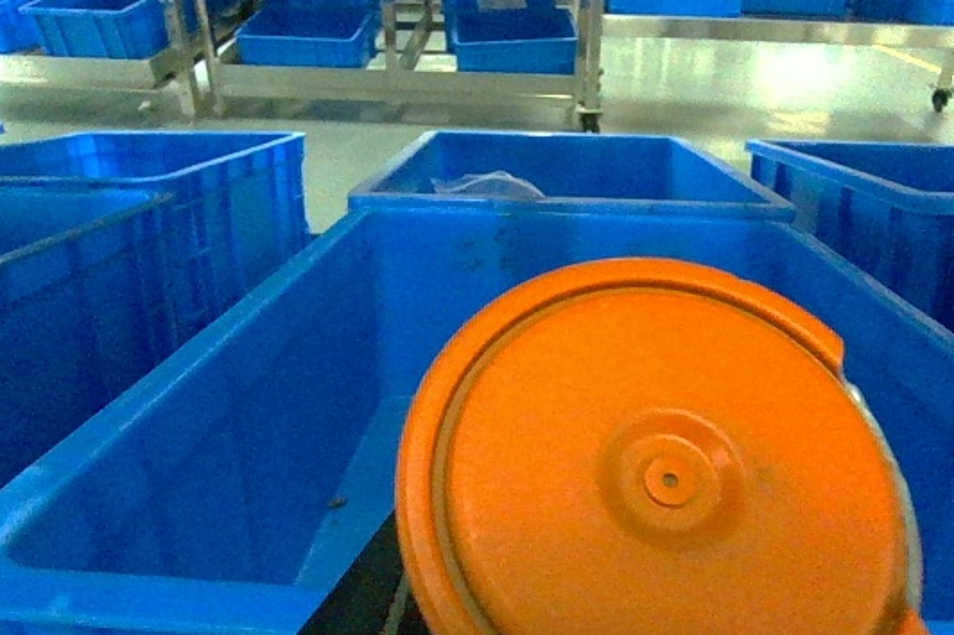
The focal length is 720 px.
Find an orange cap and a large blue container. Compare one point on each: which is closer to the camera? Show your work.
Orange cap: pixel (655, 531), depth ≈ 6.2 cm
Large blue container: pixel (884, 205), depth ≈ 61.7 cm
Compare the depths: 6.2 < 61.7
Answer: orange cap
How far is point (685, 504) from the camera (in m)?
0.063
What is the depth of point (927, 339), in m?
0.322
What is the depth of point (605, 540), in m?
0.062
